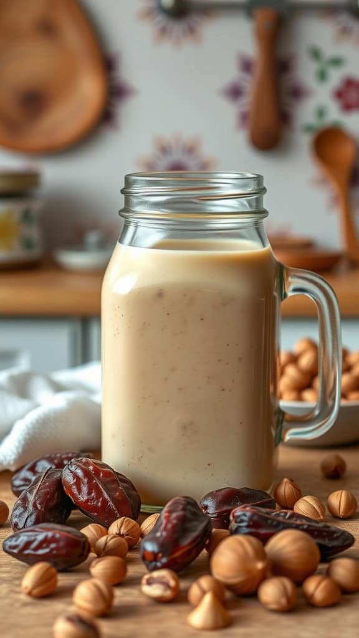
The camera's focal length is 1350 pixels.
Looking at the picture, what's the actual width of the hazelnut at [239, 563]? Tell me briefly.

About 1.9 centimetres.

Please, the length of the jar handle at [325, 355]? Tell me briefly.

Around 6.9 centimetres, longest side.

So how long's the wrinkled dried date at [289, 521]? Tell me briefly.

around 4.5 centimetres

